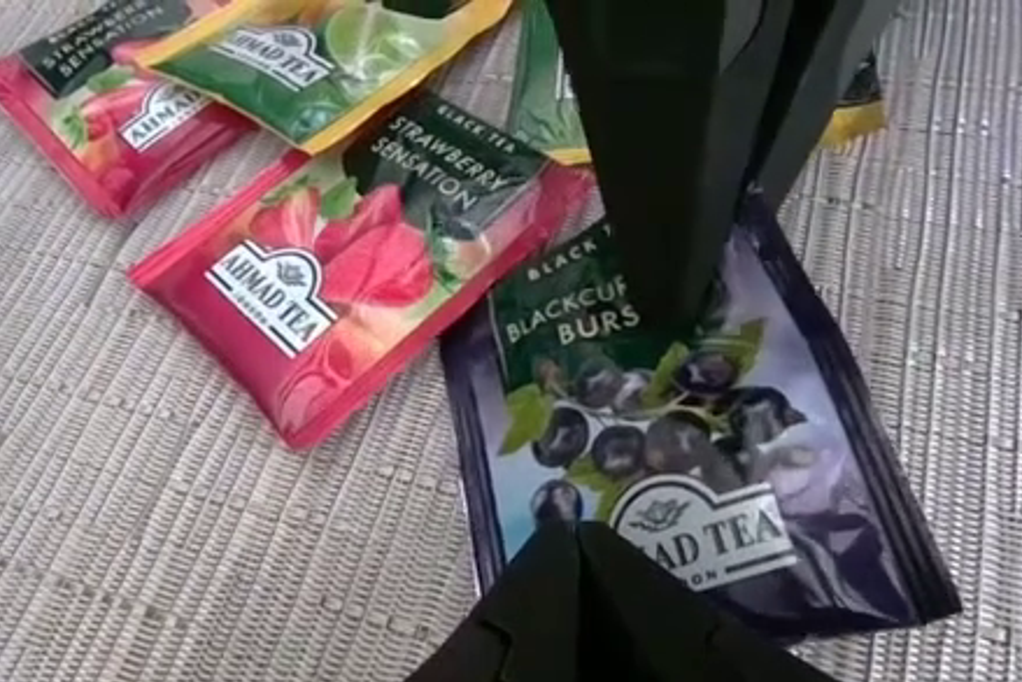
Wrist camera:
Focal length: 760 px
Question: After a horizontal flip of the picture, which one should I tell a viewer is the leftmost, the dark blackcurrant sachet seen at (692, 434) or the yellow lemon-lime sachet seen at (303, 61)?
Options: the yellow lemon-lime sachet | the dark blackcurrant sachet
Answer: the dark blackcurrant sachet

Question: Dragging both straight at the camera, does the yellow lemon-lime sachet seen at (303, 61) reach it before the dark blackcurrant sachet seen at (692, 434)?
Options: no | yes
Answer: no

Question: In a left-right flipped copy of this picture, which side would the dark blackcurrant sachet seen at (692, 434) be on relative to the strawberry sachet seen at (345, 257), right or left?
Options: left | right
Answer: left

